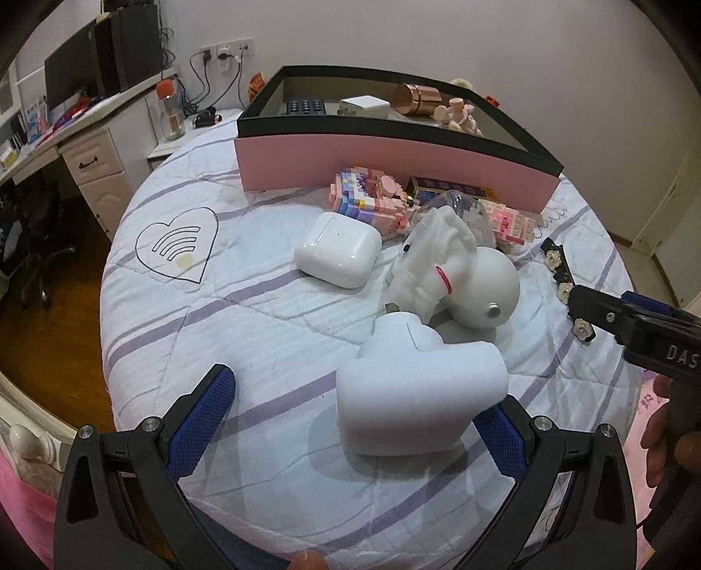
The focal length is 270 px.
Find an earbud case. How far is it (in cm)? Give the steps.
Pixel: (337, 250)
Endpoints: (304, 235), (374, 264)
Apparent size = √((374 - 304)² + (264 - 235)²) = 76 px
Real size ≈ 4.1 cm
Distance from the camera = focal length × real size / apparent size = 270 × 4.1 / 76 = 14.6 cm
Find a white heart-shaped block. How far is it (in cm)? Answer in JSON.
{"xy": [418, 394], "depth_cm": 7.5}
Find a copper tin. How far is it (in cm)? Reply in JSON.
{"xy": [416, 99], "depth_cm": 27.9}
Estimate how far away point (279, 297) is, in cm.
13.7
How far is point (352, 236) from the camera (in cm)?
14.5
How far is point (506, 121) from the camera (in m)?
0.239
